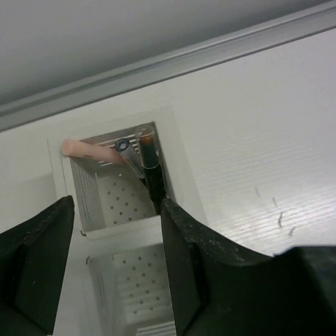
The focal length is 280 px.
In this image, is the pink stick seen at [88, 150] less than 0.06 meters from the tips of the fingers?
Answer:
Nope.
